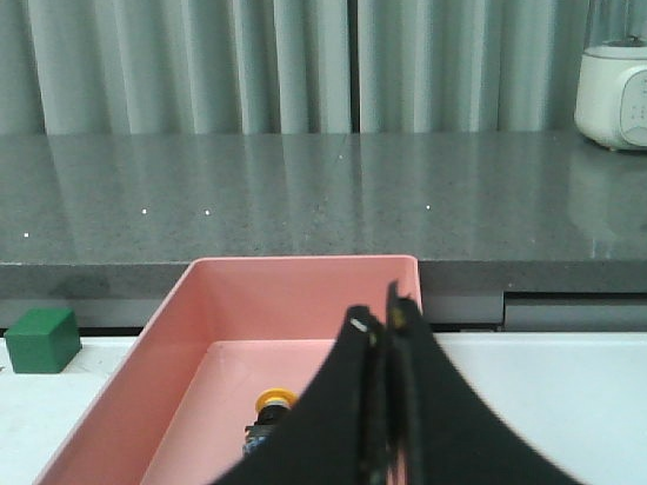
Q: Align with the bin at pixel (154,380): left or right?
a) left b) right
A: a
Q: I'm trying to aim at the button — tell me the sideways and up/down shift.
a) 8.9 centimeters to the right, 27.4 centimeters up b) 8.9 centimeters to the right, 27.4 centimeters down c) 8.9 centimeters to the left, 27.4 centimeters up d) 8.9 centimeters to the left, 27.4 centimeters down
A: d
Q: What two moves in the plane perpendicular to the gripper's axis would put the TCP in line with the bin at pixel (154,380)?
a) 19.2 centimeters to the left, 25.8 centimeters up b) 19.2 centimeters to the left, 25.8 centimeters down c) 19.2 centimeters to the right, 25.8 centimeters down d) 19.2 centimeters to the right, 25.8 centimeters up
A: b
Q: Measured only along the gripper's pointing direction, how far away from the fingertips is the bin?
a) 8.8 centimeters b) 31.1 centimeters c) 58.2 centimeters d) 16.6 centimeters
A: b
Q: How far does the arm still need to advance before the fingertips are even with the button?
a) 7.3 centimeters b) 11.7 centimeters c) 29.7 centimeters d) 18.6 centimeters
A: c
